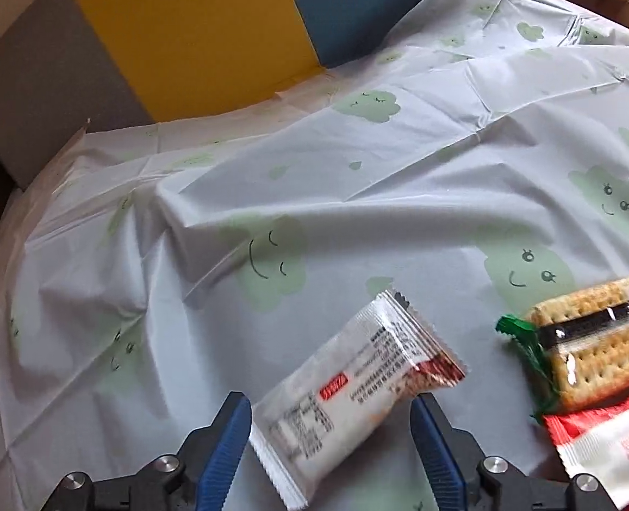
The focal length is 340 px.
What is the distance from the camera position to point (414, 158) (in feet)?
0.63

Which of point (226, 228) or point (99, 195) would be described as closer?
point (226, 228)

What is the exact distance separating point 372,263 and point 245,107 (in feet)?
2.10

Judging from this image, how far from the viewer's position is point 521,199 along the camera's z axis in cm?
15.9

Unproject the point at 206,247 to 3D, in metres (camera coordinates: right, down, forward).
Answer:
(-0.063, -0.006, 0.190)

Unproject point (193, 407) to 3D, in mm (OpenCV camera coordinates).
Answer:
(-60, 71, 142)

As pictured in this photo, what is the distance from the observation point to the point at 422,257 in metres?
0.16

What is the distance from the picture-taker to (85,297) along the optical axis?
0.20 meters

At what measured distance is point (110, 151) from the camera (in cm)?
44.8

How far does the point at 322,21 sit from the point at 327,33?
32mm

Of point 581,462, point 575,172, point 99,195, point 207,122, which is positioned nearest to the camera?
point 581,462

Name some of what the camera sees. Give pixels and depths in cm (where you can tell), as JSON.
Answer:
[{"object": "white snack packet", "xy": [357, 394], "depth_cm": 11.5}, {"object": "red-and-white sachet", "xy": [626, 432]}, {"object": "cloud-print tablecloth", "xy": [392, 191], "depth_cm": 17.9}, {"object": "cracker pack", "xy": [604, 343], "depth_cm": 9.6}]

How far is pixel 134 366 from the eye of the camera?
0.16m

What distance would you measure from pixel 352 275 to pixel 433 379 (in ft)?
0.22

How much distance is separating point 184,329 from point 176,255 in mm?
52

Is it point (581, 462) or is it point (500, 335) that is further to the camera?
point (500, 335)

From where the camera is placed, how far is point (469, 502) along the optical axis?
5.6cm

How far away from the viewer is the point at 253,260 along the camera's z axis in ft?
0.59
